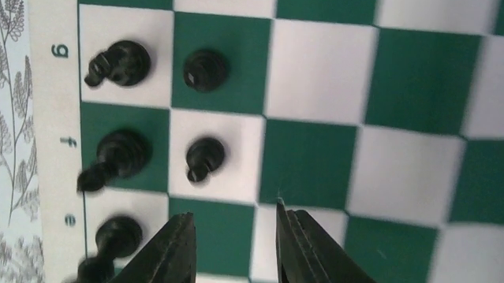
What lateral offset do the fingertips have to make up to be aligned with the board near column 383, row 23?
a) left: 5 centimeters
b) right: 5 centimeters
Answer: b
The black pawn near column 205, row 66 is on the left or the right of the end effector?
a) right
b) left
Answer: b
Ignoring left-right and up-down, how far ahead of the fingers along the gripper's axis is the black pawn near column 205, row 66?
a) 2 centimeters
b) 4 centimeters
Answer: b
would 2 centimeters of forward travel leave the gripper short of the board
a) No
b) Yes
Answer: b
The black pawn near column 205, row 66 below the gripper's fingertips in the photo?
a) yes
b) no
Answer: b
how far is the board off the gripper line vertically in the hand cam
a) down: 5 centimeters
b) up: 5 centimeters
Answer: b
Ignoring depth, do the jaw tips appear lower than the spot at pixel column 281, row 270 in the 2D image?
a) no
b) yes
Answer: a
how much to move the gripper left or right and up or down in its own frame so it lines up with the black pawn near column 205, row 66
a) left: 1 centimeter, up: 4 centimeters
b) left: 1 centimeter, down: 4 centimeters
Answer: a
